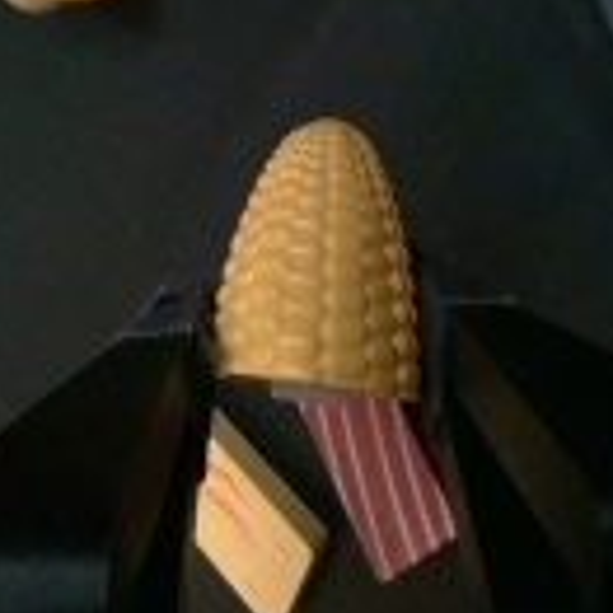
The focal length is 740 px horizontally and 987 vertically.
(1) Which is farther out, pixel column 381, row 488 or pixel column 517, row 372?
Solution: Of pixel column 381, row 488 and pixel column 517, row 372, the camera is farther from pixel column 381, row 488.
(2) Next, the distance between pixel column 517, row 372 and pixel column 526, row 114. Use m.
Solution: Taking depth into account, pixel column 517, row 372 and pixel column 526, row 114 are 0.084 m apart.
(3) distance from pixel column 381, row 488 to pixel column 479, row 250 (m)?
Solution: Measured point to point, pixel column 381, row 488 and pixel column 479, row 250 are 0.050 m apart.
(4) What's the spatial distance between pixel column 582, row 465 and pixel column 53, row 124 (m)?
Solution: The direct distance between pixel column 582, row 465 and pixel column 53, row 124 works out to 0.210 m.
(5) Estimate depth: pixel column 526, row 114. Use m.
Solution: Pixel column 526, row 114 has a depth from the camera of 0.168 m.
